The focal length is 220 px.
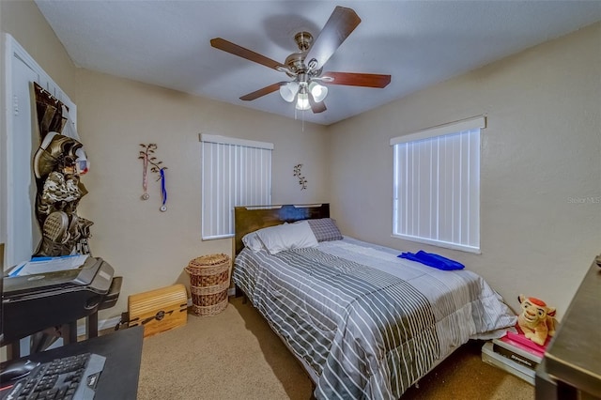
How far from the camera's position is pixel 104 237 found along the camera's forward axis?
2.13 m

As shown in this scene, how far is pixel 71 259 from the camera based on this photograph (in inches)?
43.8

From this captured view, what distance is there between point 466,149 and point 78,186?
3.28 m

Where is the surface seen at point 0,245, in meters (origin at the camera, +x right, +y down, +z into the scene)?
(-1.04, 0.16, 0.77)

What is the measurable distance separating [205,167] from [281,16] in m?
1.80

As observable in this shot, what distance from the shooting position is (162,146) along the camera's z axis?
2.40m

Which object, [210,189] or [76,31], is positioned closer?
[76,31]

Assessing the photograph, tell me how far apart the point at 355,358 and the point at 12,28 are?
2.44 metres

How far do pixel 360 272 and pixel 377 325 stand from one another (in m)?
0.61

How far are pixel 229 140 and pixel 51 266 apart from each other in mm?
2088

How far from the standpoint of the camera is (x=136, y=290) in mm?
2281

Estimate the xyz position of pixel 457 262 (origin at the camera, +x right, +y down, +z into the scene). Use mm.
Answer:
(1521, 604, 2139)

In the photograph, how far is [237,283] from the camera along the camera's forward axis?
2.61m

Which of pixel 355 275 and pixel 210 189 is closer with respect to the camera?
pixel 355 275

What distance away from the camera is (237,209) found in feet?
9.27

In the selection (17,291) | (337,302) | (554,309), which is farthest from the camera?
(554,309)

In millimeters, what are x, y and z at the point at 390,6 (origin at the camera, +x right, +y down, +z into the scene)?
(544, -1177, 1343)

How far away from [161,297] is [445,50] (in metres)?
3.32

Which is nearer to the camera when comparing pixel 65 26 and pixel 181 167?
pixel 65 26

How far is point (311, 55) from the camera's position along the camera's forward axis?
4.44 feet

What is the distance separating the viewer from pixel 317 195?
369 cm

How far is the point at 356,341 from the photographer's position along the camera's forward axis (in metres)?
1.18

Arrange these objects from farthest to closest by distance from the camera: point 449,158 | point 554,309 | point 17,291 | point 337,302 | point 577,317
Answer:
1. point 449,158
2. point 554,309
3. point 337,302
4. point 17,291
5. point 577,317
